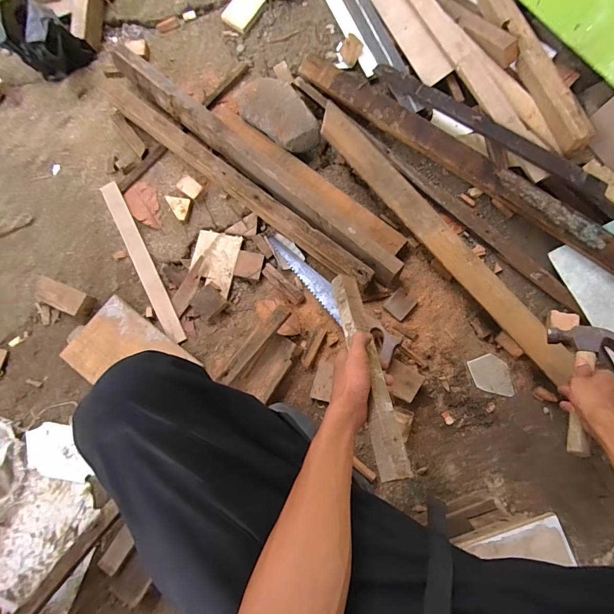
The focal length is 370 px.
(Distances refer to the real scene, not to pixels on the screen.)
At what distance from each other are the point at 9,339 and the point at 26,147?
1.644 feet

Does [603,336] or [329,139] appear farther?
[329,139]

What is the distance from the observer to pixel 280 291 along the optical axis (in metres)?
0.85

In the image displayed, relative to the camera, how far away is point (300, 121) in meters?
0.88

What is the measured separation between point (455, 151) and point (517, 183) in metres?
0.15

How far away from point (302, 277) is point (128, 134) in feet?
1.91

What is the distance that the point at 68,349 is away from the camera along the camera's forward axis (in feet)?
2.83

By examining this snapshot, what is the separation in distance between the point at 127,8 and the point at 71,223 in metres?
0.69

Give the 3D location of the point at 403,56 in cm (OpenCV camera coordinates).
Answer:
(25.1, -64.1, 95.3)

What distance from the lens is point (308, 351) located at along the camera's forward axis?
796 mm

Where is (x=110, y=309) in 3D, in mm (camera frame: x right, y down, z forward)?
(-428, 6, 874)

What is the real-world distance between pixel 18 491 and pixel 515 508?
38.73 inches

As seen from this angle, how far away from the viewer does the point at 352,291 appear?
580mm

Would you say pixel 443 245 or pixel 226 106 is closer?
pixel 443 245

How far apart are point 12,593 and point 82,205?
815 millimetres

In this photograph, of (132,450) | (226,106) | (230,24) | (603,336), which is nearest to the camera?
(132,450)

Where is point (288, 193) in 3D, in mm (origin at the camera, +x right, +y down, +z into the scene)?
(-37, -251, 844)

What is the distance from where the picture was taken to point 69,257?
944 mm

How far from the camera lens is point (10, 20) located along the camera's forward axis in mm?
988

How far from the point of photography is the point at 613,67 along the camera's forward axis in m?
0.80

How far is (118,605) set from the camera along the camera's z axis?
0.74 metres

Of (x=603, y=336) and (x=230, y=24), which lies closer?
(x=603, y=336)

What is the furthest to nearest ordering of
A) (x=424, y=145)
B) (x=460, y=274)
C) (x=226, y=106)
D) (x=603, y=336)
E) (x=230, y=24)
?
(x=230, y=24)
(x=226, y=106)
(x=424, y=145)
(x=460, y=274)
(x=603, y=336)
